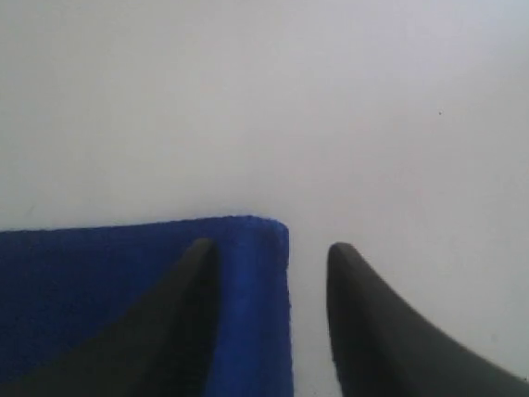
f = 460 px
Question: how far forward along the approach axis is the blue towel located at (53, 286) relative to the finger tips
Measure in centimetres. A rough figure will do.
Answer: Approx. 2 cm.

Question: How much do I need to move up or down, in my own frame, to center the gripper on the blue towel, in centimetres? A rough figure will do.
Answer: Around 2 cm down, I think.

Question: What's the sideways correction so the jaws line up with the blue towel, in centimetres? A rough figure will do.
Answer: 7 cm left to line up with the blue towel.

